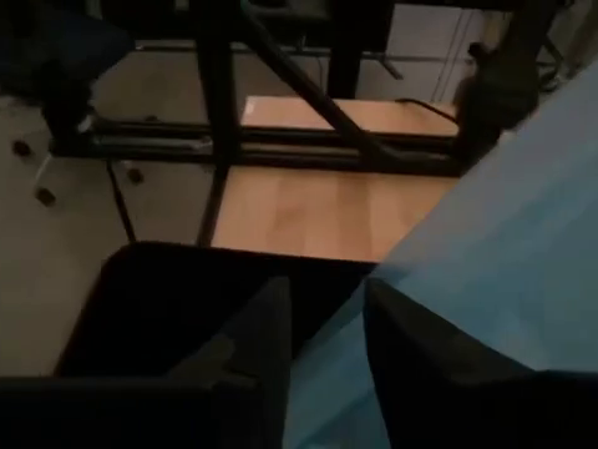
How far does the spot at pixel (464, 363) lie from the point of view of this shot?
about 62 millimeters
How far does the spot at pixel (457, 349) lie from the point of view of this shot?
about 66 millimeters
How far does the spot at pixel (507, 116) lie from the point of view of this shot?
about 531 millimeters
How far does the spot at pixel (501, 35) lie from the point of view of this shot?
about 497 millimeters
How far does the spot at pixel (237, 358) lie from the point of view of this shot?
about 63 millimeters
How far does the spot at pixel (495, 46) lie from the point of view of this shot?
about 506 millimeters
